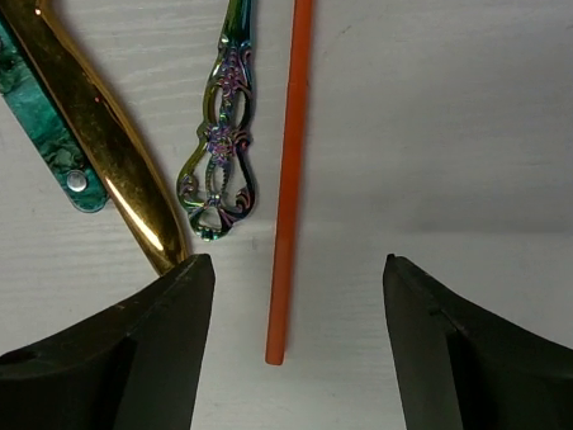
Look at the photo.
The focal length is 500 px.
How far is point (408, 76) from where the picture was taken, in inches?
5.6 in
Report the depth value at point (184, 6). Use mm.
140 mm
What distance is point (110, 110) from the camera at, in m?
0.152 m
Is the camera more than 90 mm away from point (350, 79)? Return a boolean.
True
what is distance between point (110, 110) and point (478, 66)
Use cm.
10.9 cm
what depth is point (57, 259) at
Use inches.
7.1 in
